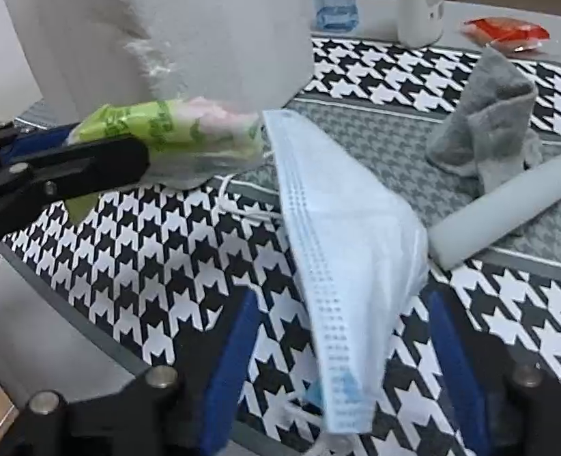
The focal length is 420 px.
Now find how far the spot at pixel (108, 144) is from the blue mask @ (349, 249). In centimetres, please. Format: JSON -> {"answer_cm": 9.2}
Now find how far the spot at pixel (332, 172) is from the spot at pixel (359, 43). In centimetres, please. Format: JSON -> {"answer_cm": 28.7}
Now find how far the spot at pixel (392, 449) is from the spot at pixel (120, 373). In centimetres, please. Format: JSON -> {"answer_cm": 13.1}
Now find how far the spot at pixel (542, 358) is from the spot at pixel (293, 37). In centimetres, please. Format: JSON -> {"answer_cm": 28.4}
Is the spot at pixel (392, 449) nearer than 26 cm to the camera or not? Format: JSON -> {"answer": true}
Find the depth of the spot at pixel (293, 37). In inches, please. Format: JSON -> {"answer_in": 12.2}
